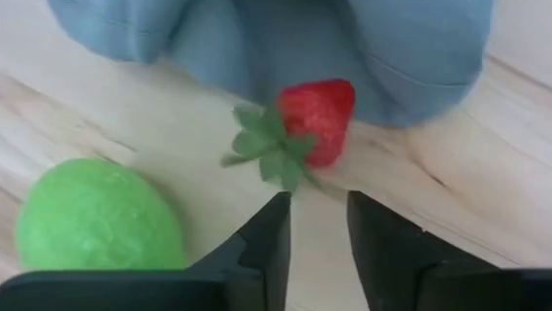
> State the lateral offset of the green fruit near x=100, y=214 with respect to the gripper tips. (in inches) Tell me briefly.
Maybe 2.9 inches left.
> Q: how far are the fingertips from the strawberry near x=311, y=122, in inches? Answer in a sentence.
The gap is 1.1 inches.
